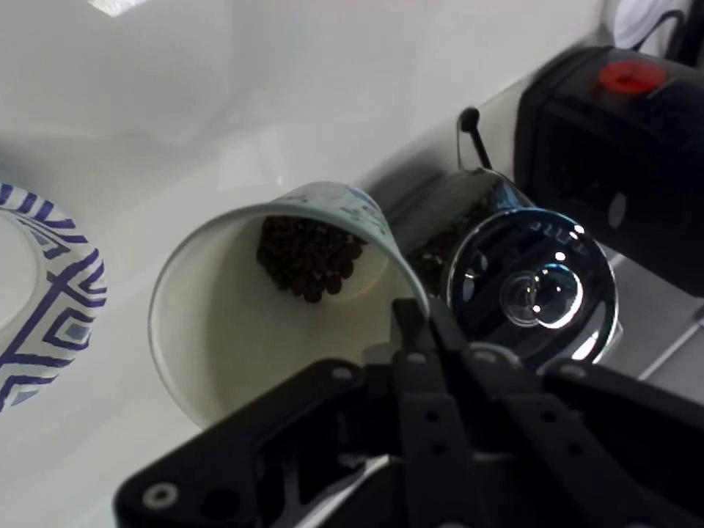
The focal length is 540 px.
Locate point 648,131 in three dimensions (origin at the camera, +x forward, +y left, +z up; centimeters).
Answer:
(42.9, -22.8, 10.2)

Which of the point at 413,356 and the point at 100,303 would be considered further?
the point at 100,303

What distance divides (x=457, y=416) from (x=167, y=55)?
0.259m

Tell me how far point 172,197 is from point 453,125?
0.806 feet

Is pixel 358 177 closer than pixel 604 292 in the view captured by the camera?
No

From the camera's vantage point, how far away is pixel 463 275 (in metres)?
0.374

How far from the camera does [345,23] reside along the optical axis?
0.340m

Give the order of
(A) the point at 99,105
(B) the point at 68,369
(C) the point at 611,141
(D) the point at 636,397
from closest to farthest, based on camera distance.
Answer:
(D) the point at 636,397, (A) the point at 99,105, (B) the point at 68,369, (C) the point at 611,141

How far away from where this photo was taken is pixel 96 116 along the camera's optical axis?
27.7cm

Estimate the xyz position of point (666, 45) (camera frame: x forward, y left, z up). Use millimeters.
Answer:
(593, -333, 232)

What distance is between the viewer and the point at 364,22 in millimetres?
349

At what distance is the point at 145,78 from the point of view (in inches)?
11.12

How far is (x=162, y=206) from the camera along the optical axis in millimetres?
331

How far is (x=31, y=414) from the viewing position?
356mm

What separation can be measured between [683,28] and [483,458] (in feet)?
2.164

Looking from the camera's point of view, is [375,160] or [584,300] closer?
[584,300]

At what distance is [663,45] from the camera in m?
0.590

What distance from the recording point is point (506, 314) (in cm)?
37.3

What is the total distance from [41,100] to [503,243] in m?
0.292

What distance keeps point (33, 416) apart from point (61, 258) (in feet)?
0.475

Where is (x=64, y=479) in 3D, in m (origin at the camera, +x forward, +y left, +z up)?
(0.410, 0.225, -0.169)

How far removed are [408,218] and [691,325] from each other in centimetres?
31.9

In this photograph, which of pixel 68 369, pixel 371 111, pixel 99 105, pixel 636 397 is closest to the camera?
pixel 636 397
